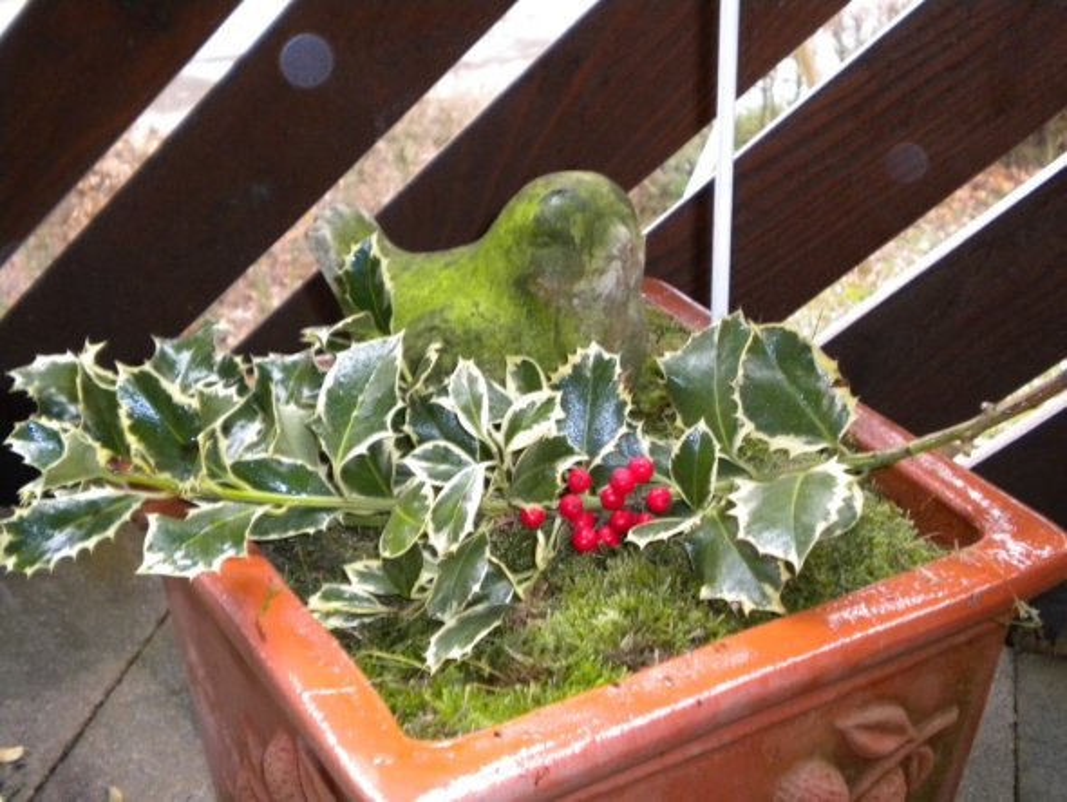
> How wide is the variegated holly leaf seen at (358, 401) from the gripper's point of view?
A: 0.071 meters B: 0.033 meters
B
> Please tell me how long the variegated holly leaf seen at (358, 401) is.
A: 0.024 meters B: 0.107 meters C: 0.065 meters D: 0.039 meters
C
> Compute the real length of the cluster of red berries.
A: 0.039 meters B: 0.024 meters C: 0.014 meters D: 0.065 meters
D
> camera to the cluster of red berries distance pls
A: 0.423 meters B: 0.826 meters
B
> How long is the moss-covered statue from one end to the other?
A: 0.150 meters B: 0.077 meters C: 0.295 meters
A
